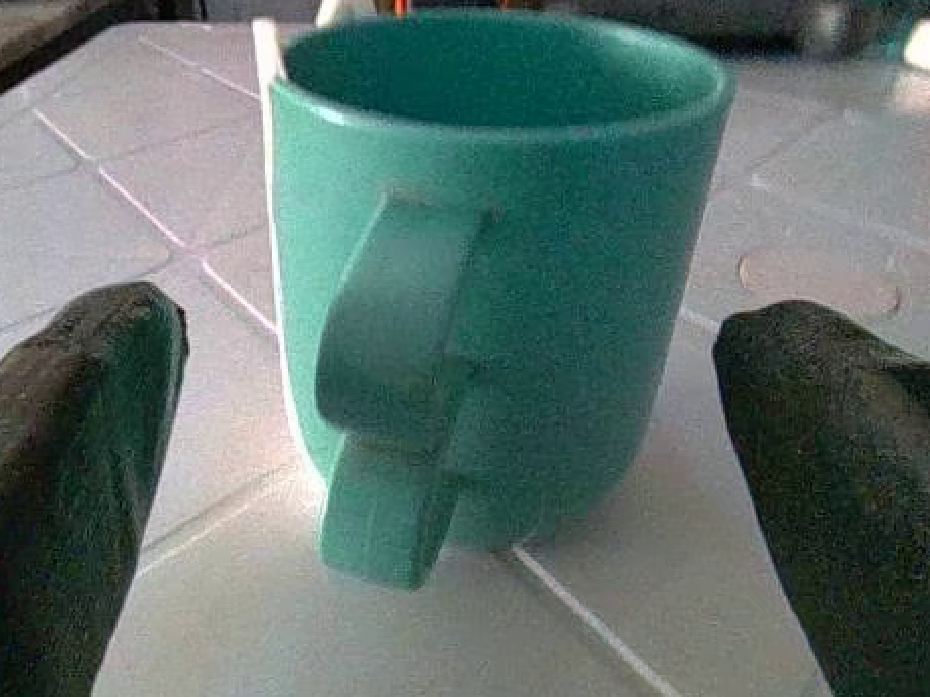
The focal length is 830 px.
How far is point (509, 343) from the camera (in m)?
0.13
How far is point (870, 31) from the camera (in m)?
0.49
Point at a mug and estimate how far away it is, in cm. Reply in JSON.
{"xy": [489, 177], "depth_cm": 11.3}
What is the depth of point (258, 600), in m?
0.16
